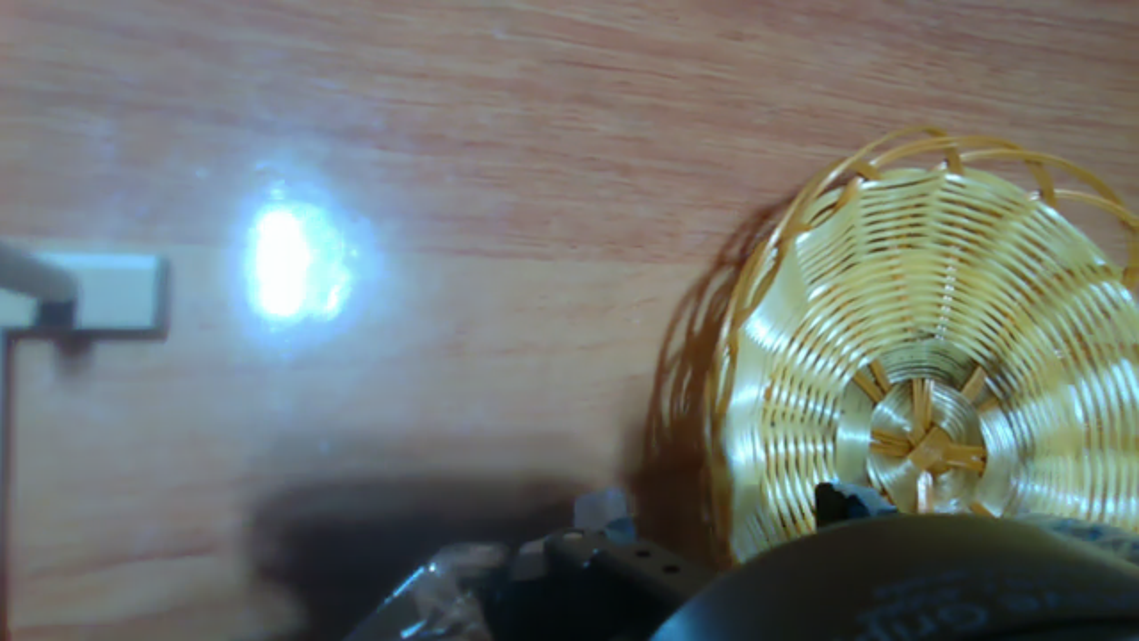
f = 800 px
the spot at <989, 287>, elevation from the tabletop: 17 millimetres
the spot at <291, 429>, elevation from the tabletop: 0 millimetres
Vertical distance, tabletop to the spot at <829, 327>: 16 millimetres
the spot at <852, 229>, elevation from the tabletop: 24 millimetres
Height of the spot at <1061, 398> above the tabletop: 18 millimetres
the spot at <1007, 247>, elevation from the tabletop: 21 millimetres
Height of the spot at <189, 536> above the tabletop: 0 millimetres
